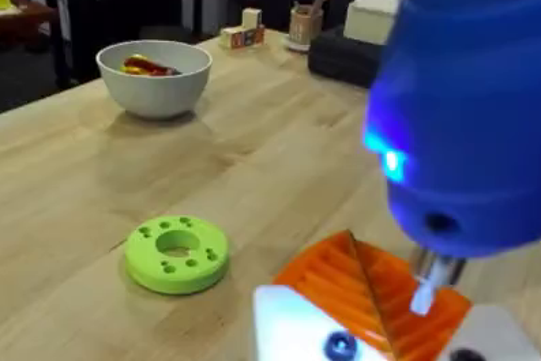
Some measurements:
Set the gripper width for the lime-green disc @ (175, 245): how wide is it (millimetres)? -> 85
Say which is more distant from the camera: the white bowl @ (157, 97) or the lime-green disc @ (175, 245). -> white bowl
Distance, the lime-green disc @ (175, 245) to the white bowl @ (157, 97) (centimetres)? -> 25.3
